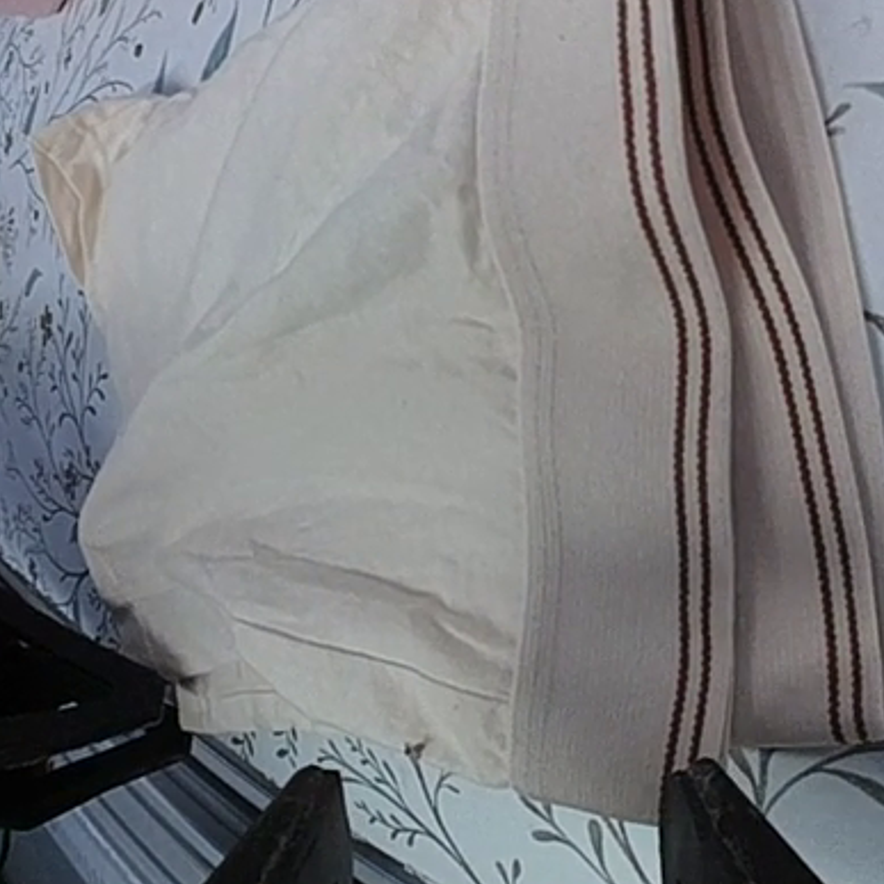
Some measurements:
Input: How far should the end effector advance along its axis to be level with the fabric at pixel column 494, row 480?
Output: 5.1 cm
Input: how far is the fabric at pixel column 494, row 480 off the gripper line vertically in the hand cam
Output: up by 1.9 cm
